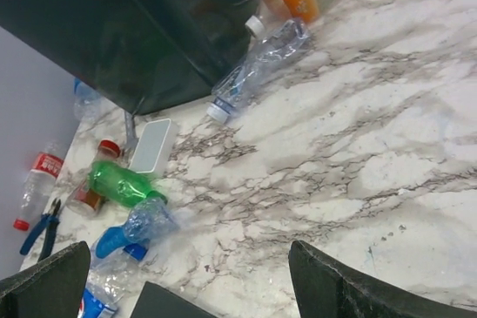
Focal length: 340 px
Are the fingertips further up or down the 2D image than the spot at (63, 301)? Up
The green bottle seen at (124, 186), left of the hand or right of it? Left
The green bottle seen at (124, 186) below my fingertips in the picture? No
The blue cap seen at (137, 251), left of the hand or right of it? Left
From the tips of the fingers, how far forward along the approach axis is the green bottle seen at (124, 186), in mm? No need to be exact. ~286 millimeters
